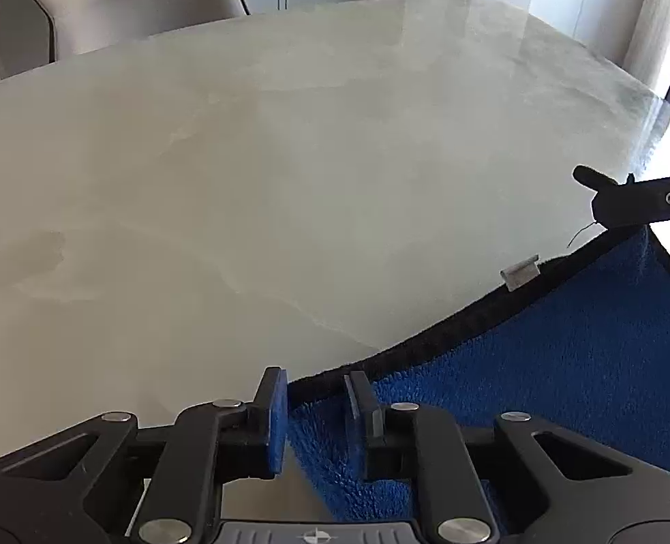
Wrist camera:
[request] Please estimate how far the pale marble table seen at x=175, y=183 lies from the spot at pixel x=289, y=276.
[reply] approx. 95 mm
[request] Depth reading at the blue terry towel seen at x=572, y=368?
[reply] approx. 183 mm
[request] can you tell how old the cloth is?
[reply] No, the photo doesn't show the cloth's age.
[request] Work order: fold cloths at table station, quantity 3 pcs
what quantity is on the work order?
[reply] 3 pcs
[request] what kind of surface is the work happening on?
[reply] It's a pale, glossy tabletop with a marble-like pattern.
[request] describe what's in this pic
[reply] A dark gripper has its jaws around one corner of a blue cloth with black edging, while another dark gripper-like part is at a different corner on the right.
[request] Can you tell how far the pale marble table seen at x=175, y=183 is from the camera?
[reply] approx. 278 mm
